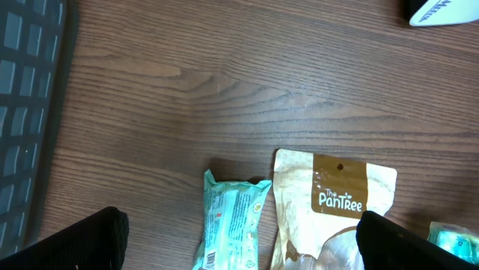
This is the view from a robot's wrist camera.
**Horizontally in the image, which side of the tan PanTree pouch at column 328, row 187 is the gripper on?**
left

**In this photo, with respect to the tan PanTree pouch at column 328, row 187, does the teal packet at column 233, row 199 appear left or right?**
left

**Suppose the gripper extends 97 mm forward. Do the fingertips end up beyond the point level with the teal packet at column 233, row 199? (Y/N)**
N

